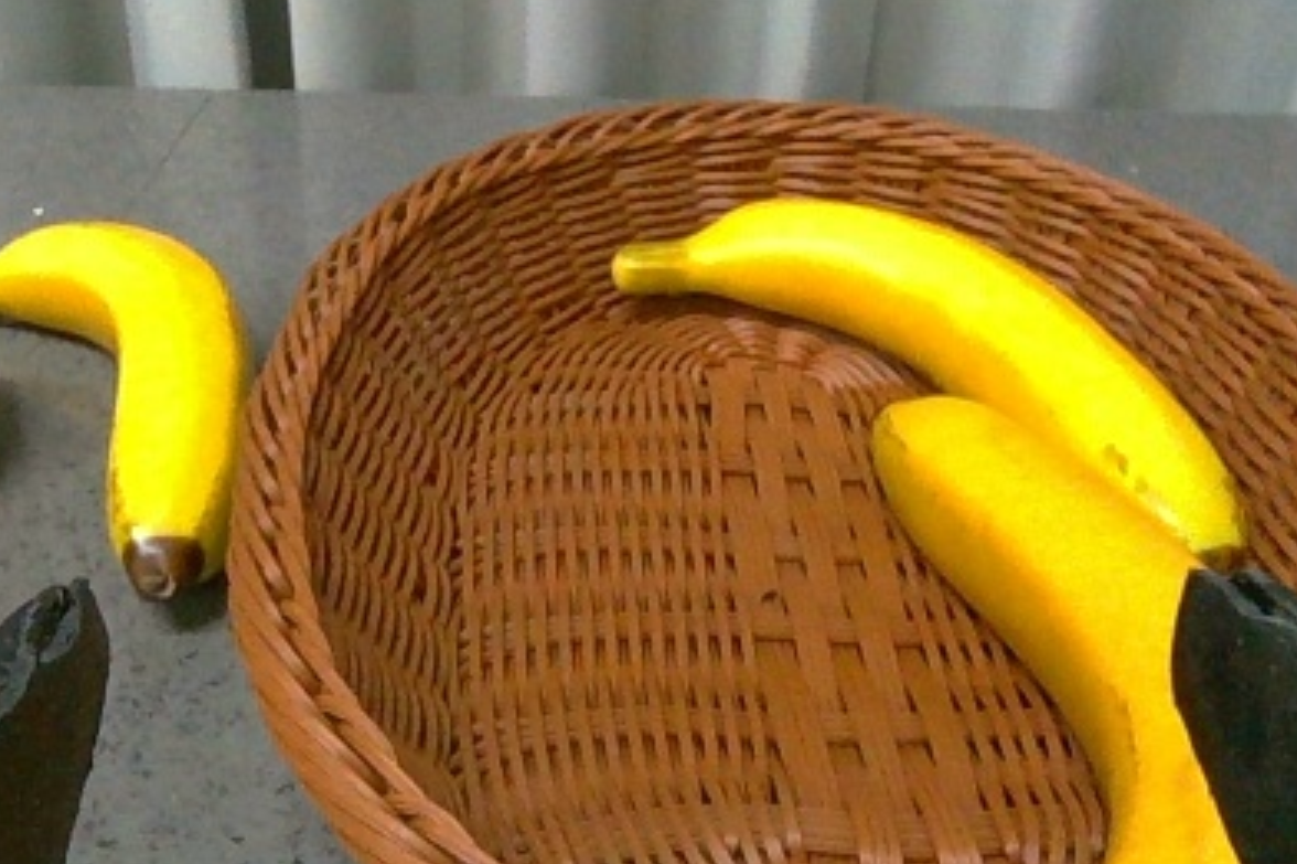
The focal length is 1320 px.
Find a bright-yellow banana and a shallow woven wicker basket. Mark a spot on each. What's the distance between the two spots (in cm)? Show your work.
Bright-yellow banana: pixel (891, 279), depth ~ 38.7 cm
Shallow woven wicker basket: pixel (610, 670), depth ~ 29.5 cm
Gap in the image plane ~ 12.8 cm
Depth gap = 38.7 - 29.5 = 9.2 cm
Straight-line distance = sqrt(gap in the image plane**2 + depth gap**2) = sqrt(12.8**2 + 9.2**2) = 15.8 cm
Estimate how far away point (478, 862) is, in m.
0.18
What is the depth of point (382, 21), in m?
0.65
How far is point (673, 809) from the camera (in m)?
0.26
